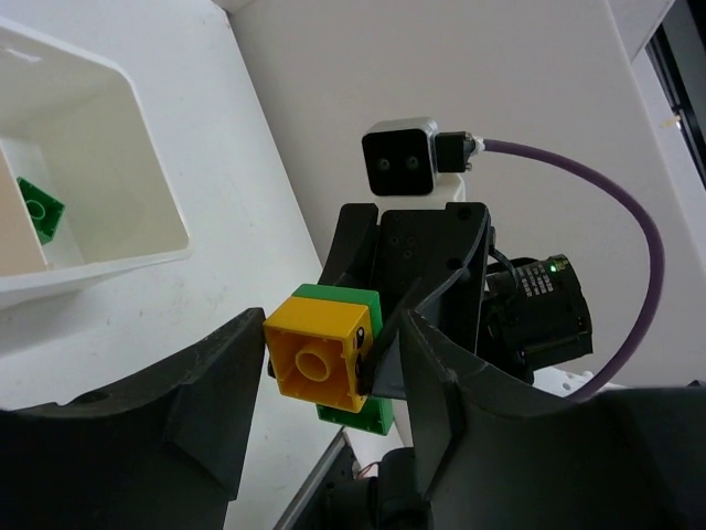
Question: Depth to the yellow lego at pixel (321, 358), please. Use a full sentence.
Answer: The yellow lego at pixel (321, 358) is at a depth of 140 mm.

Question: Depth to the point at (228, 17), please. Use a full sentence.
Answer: The point at (228, 17) is at a depth of 771 mm.

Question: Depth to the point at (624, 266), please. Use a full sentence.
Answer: The point at (624, 266) is at a depth of 646 mm.

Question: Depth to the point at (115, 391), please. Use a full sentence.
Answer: The point at (115, 391) is at a depth of 77 mm.

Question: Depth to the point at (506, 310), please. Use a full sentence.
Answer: The point at (506, 310) is at a depth of 284 mm.

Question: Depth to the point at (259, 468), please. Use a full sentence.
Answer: The point at (259, 468) is at a depth of 427 mm.

